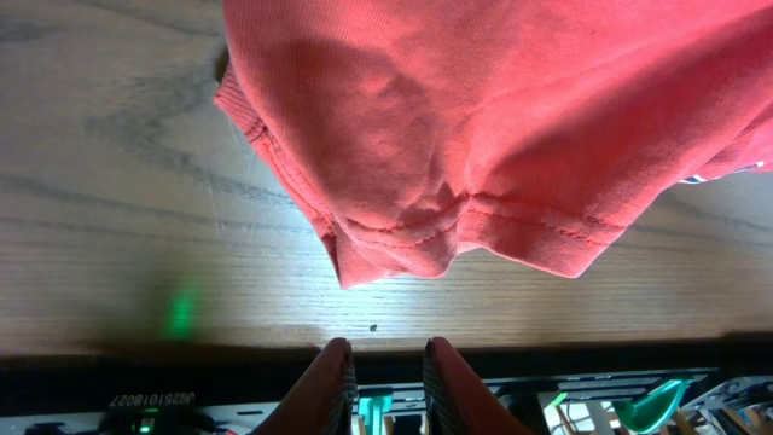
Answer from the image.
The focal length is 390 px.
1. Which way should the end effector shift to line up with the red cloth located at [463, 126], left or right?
right
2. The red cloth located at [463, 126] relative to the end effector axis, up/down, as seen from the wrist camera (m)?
up: 0.042 m
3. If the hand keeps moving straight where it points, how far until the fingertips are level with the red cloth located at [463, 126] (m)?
around 0.060 m
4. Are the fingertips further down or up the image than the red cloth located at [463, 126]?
down
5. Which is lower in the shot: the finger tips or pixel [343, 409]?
pixel [343, 409]
